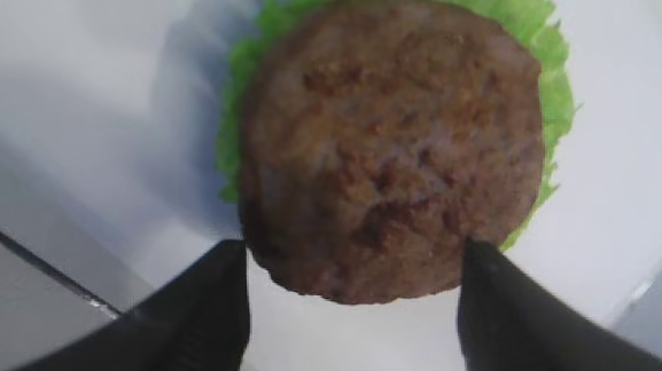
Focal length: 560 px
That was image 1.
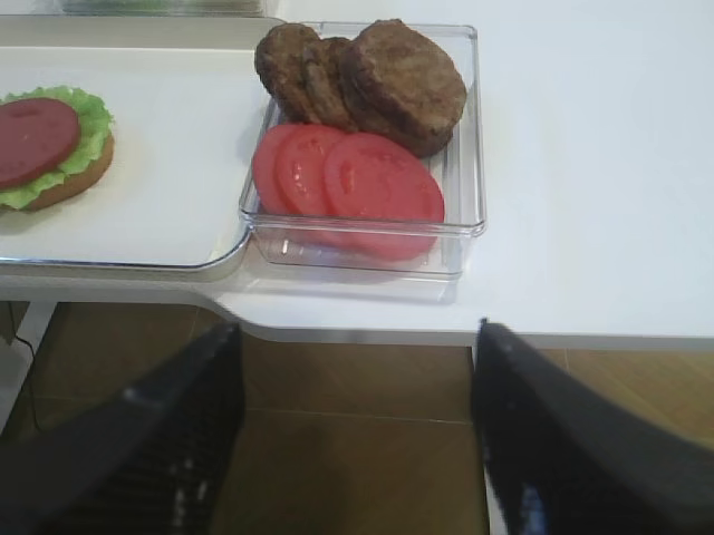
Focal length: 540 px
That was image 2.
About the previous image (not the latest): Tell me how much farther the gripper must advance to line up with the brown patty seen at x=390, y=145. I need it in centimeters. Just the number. 3.3
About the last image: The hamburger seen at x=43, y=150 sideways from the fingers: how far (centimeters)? left 19.6
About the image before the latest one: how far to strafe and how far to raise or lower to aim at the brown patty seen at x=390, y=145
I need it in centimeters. right 0.9 / up 2.0
